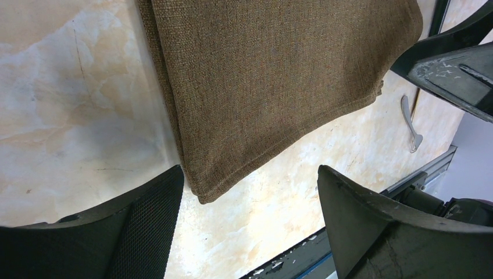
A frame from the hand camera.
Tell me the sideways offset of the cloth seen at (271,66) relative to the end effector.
1.4 cm to the right
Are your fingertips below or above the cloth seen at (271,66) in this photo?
below
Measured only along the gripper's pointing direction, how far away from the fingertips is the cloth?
approx. 7.2 cm
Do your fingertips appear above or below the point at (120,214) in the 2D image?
above
